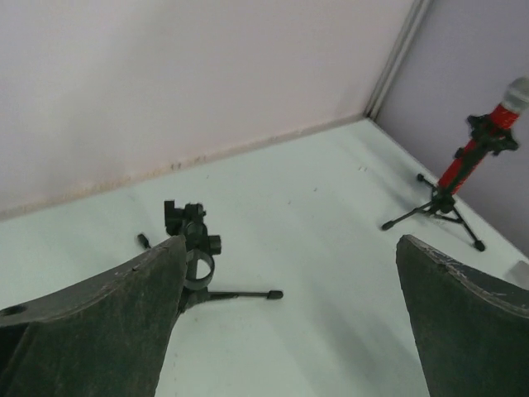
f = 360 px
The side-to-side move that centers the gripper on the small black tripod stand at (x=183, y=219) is 9.6 cm left.
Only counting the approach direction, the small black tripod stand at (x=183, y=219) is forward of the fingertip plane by 10.6 cm.
